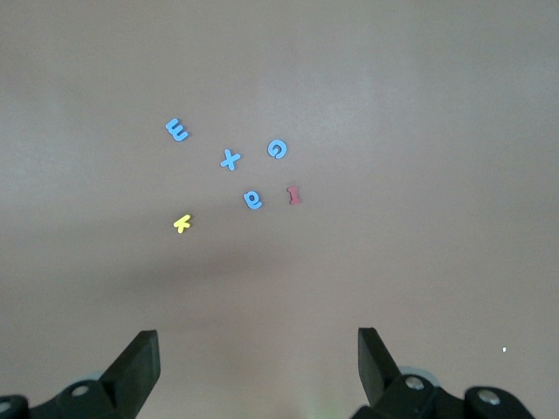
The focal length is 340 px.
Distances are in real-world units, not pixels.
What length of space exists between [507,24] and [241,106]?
1.584 ft

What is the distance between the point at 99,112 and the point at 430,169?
59.8cm

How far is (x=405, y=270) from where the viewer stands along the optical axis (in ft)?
2.123

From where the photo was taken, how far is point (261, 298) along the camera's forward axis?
64.8 cm

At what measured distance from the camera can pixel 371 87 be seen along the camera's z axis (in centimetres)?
59.0

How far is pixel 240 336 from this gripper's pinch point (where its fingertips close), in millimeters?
534

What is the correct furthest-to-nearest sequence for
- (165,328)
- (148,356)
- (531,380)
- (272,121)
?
(531,380) → (165,328) → (272,121) → (148,356)

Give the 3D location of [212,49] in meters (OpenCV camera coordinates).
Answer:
(-0.117, -0.275, 0.572)

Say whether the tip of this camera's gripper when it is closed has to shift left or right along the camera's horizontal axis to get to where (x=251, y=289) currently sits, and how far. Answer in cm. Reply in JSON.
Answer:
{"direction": "left", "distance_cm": 4.5}

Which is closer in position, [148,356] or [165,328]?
[148,356]

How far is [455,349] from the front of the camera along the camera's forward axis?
2.226ft

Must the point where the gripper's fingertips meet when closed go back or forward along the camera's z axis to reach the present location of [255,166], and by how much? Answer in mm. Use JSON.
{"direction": "forward", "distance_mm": 443}

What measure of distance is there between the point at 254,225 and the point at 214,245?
0.084 m

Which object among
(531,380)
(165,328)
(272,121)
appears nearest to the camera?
(272,121)

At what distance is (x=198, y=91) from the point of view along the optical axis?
58.3cm

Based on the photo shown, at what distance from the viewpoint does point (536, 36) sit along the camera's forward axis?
0.584 meters

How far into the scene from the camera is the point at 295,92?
23.15 inches

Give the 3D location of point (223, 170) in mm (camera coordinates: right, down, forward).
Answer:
(-104, -72, 607)

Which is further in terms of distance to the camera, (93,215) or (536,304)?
(536,304)

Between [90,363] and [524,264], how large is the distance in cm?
87.3

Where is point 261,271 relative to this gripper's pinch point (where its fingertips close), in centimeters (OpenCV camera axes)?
(-2.7, 5.5, 47.6)

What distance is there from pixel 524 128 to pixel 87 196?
2.631 feet

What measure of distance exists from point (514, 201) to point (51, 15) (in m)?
0.879

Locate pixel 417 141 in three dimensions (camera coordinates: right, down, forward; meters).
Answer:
(0.245, -0.125, 0.608)

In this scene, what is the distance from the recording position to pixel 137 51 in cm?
56.9

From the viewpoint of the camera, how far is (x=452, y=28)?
57.8 centimetres

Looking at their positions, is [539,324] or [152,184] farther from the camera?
[539,324]
